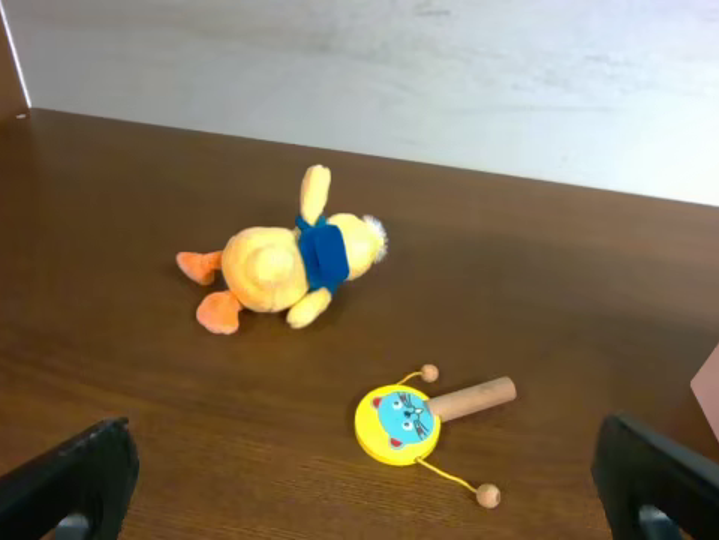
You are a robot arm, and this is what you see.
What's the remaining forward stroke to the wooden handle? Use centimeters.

15.7

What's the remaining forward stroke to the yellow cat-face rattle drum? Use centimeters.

14.6

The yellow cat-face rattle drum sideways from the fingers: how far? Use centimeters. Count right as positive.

1.8

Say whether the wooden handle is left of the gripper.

no

